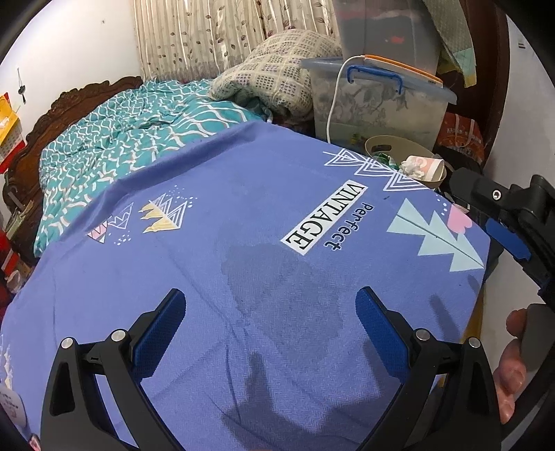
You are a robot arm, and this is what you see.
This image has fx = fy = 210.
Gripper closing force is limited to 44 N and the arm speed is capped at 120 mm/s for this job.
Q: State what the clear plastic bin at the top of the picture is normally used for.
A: Storing things
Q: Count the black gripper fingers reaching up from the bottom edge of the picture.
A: Two
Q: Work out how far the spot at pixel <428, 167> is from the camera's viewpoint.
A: 35.6 cm
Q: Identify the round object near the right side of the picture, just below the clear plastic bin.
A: It is a round woven basket with something pale inside.
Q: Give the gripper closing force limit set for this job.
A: 44 N
